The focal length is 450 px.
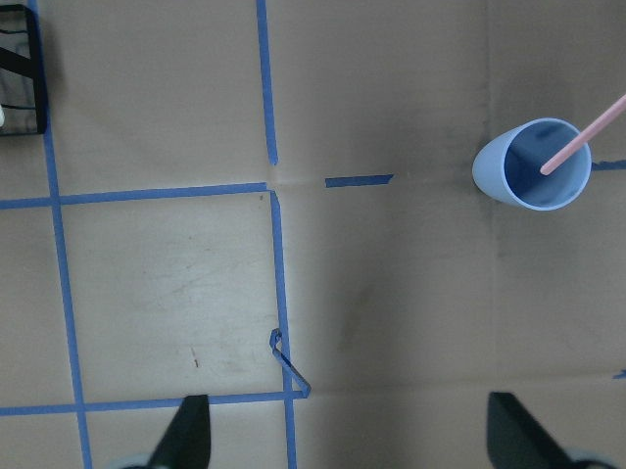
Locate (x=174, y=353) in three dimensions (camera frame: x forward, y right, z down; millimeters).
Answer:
(516, -156, 136)

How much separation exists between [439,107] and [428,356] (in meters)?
0.277

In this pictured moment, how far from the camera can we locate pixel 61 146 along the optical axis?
0.491m

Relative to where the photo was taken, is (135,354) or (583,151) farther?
(135,354)

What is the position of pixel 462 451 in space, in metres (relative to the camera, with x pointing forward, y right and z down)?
(0.526, 0.175, 0.254)

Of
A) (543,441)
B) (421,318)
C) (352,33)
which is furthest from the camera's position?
(421,318)

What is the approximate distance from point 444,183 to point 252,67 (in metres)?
0.240

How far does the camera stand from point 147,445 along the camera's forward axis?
1.735 ft

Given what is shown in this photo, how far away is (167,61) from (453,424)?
0.514 meters

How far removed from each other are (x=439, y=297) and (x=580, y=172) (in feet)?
0.627

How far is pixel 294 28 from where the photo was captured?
1.556ft

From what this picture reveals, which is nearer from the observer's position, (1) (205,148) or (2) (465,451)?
(1) (205,148)

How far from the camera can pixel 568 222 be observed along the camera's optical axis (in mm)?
495

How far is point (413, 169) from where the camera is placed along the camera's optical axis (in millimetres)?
490

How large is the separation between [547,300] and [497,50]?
27.8 cm

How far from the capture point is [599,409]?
51.8cm

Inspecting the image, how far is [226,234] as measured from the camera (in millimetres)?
500

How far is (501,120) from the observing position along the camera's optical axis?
483 millimetres

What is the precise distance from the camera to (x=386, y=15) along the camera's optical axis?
18.56 inches

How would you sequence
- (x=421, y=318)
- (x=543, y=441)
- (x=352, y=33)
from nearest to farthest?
(x=543, y=441)
(x=352, y=33)
(x=421, y=318)

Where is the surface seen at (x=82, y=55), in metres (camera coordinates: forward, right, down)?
(0.479, -0.243, -0.190)

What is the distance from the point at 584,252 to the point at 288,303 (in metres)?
0.333
